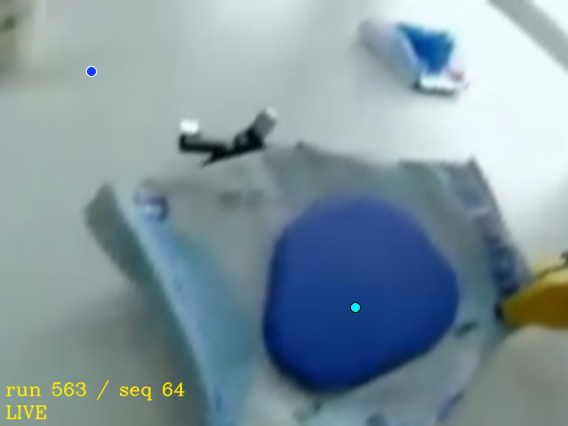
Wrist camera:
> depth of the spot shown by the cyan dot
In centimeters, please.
From where the picture was taken, the spot shown by the cyan dot is about 16.7 centimetres away.
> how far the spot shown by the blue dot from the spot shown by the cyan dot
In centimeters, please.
The segment joining the spot shown by the blue dot and the spot shown by the cyan dot has a length of 20.5 centimetres.
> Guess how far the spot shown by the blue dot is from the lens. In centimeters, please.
The range from the camera to the spot shown by the blue dot is 24.2 centimetres.
